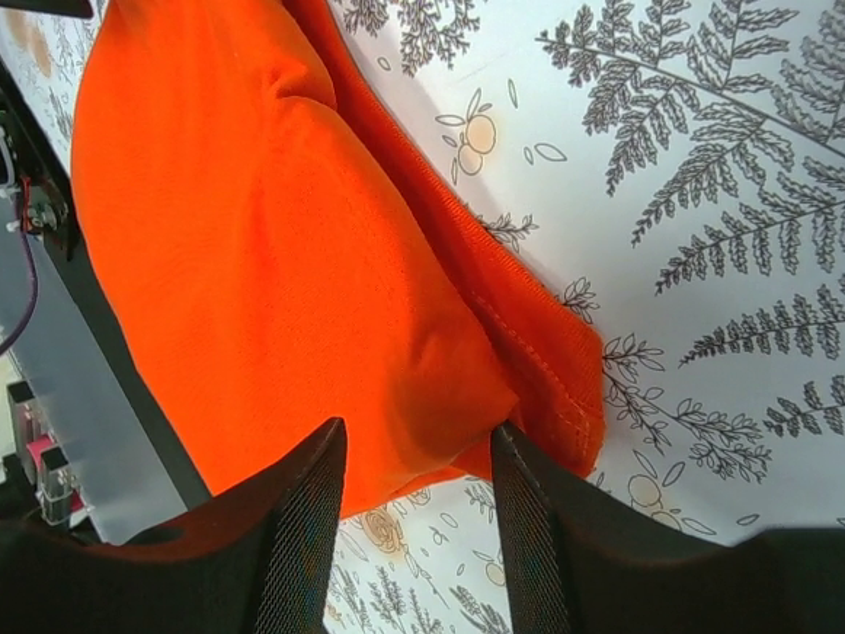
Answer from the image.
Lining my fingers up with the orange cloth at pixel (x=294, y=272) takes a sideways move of 4 cm left.
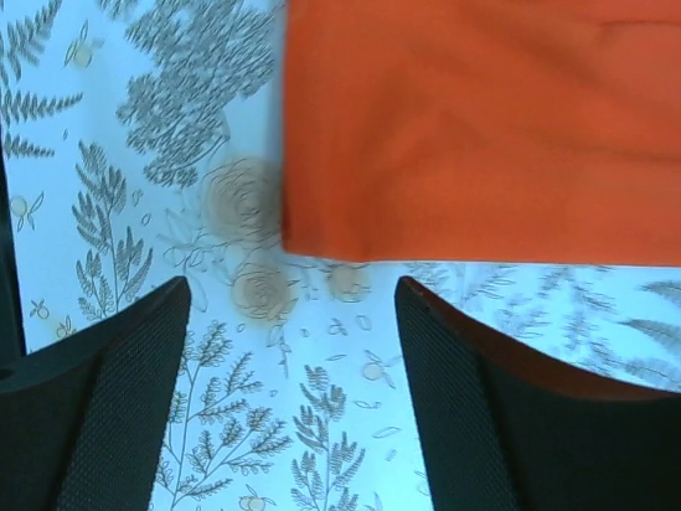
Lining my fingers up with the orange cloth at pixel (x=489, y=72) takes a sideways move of 8 cm right.
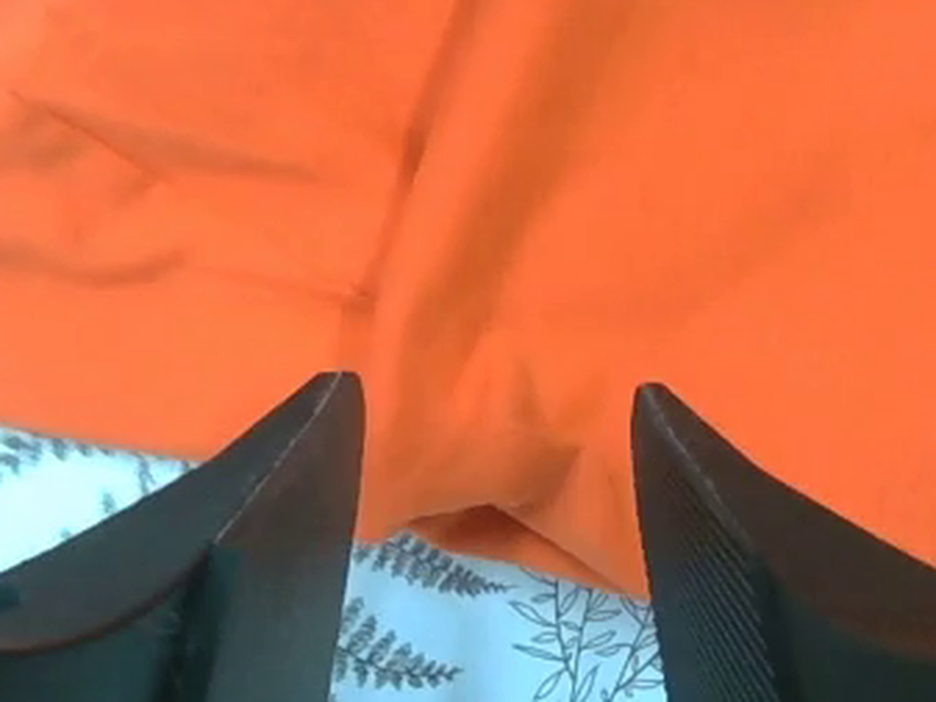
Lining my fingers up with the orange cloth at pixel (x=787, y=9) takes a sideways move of 5 cm right.
